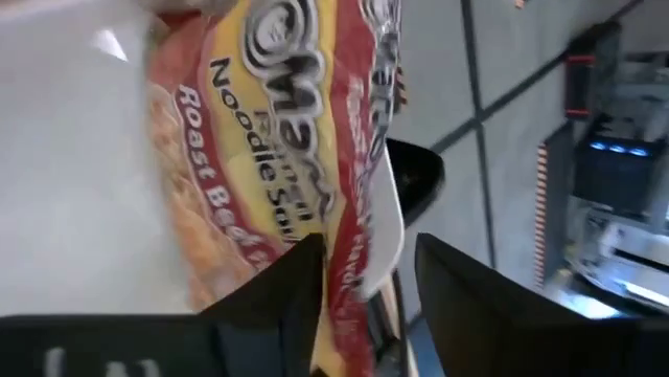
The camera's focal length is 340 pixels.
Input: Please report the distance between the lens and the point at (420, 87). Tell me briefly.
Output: The point at (420, 87) appears at a camera distance of 1.45m.
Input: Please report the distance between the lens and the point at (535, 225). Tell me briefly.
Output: The point at (535, 225) appears at a camera distance of 2.60m.
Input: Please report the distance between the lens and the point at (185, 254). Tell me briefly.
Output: The point at (185, 254) appears at a camera distance of 0.16m.
